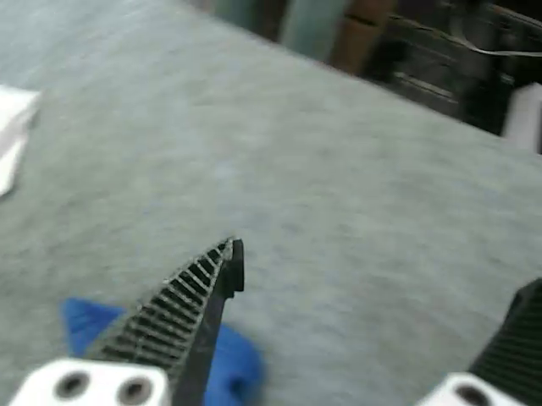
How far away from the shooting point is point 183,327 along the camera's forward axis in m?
0.093

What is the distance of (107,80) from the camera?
0.290m

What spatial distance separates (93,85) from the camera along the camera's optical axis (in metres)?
0.287

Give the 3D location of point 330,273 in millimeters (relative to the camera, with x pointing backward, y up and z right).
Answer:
(-246, -48, 41)

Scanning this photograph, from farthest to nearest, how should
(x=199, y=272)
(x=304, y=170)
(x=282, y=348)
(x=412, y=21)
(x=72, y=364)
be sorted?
(x=412, y=21), (x=304, y=170), (x=282, y=348), (x=199, y=272), (x=72, y=364)

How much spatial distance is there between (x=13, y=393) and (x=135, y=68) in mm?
227

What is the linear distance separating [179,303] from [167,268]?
14.6cm

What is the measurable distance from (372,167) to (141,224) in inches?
6.46

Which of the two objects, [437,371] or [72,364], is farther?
[437,371]

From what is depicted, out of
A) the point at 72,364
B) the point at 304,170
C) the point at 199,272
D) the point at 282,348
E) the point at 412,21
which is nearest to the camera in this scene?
the point at 72,364

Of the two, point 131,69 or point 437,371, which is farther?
point 131,69

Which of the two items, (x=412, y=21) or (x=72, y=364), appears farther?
(x=412, y=21)

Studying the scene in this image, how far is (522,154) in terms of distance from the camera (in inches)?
11.36

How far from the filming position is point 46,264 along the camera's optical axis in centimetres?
23.7

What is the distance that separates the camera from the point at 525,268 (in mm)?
255

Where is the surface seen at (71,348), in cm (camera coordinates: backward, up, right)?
(-21.5, -8.3, -10.8)

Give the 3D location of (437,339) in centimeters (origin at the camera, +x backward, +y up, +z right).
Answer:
(-23.5, -8.6, 10.4)

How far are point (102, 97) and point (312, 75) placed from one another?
159 millimetres

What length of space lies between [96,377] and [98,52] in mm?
286

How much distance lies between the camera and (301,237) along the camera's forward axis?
25.4 cm

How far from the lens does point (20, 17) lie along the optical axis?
30.9 cm

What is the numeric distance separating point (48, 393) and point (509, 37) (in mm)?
1606

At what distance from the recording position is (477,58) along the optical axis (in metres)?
1.255
